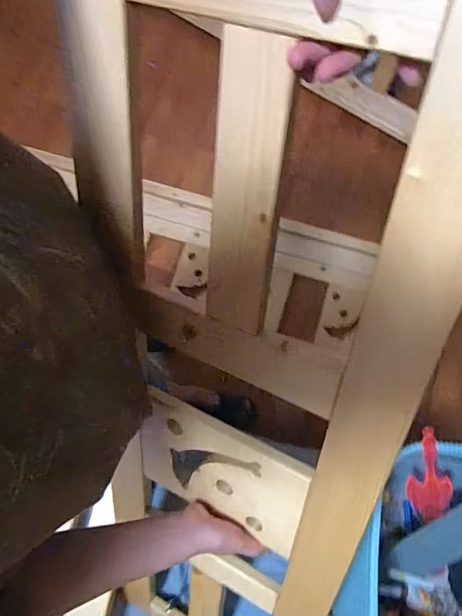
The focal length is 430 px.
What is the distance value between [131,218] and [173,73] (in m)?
0.142

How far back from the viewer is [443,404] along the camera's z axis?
1.262 m

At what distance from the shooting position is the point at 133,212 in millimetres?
456

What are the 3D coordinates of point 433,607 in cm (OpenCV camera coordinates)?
(43.6, 64.6, 82.9)

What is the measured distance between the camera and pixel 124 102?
408 millimetres

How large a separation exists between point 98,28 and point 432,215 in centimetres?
30.2

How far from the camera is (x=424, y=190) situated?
0.271 metres

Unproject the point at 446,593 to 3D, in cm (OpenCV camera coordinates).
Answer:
(47.0, 62.4, 83.9)

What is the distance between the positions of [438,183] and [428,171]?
0.033 feet

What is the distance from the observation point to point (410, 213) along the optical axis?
0.929 feet

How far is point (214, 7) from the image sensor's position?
307mm

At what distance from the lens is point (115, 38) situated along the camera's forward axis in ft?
1.230

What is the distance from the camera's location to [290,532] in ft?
1.628

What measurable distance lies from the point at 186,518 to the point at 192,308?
0.847 ft

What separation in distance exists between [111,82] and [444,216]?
30.1cm

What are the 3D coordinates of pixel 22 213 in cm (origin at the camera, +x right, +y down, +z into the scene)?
(-18.8, -8.6, 45.3)

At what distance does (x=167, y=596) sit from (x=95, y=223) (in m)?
0.753

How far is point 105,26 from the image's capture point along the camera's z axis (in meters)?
0.373
